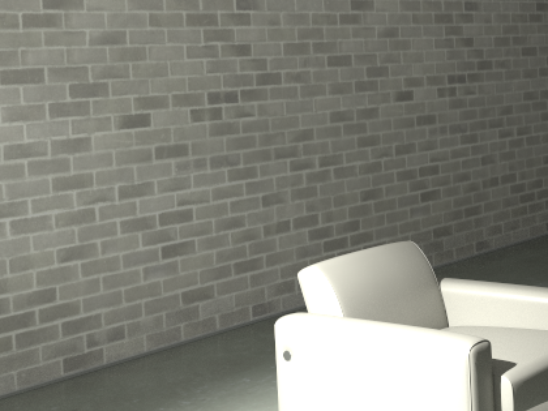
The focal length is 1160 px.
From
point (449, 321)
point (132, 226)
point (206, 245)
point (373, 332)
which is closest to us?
point (373, 332)

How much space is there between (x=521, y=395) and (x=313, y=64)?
3516 mm

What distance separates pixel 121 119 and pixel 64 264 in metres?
0.79

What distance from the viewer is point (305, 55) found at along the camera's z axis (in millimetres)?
6938

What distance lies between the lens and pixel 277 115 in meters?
6.76

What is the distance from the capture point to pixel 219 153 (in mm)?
6408

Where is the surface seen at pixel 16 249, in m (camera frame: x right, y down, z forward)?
(-1.20, 0.20, 5.40)

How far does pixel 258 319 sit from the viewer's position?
6.68m

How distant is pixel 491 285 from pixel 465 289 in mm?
106

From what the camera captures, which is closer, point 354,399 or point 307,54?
point 354,399

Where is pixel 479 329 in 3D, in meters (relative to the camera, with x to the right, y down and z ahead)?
(0.79, 0.47, 4.51)

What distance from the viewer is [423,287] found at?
4.63 meters

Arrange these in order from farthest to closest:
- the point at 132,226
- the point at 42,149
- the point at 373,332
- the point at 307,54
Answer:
the point at 307,54 > the point at 132,226 > the point at 42,149 > the point at 373,332

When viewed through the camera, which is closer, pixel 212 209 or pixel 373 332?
pixel 373 332

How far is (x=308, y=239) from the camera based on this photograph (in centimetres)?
703

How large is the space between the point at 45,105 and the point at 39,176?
1.12ft

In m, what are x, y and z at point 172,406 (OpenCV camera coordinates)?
(-0.44, 0.87, 5.12)

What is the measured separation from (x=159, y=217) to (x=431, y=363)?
256cm

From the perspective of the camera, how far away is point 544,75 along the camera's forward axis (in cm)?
921

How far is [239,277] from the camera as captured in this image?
21.6ft

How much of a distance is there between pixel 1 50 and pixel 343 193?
269 cm

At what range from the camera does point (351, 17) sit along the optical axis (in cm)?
727

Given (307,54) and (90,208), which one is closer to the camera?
(90,208)
